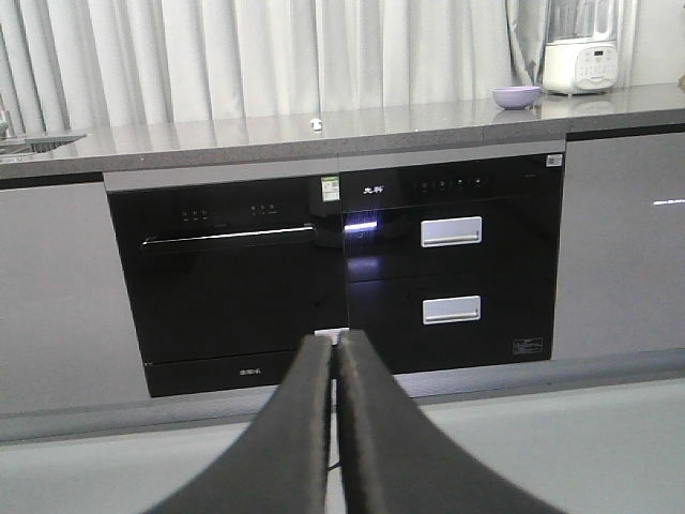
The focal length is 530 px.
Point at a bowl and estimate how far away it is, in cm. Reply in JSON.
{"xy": [517, 96], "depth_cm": 152.0}
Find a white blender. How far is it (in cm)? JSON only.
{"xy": [581, 50], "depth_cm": 169.6}
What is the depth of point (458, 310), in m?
1.52
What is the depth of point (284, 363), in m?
1.54
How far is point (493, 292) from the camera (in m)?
1.50
